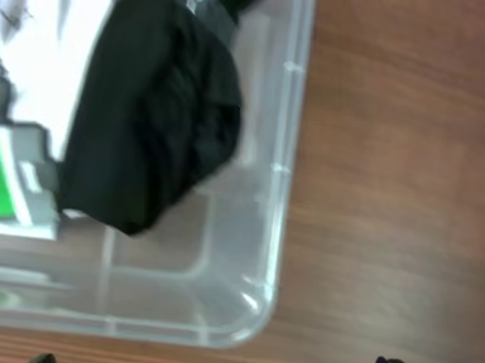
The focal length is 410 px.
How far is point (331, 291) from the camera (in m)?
0.349
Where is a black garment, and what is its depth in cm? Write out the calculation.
Pixel: (155, 131)
Endpoints: (81, 96), (236, 142)
Size in pixels = √((236 − 81)² + (142 − 96)²) = 162 px
Real size ≈ 8.0 cm
Distance from the camera = focal length × real size / size in pixels = 410 × 8.0 / 162 = 20.2 cm
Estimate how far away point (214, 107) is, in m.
0.206
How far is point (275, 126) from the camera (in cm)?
20.8
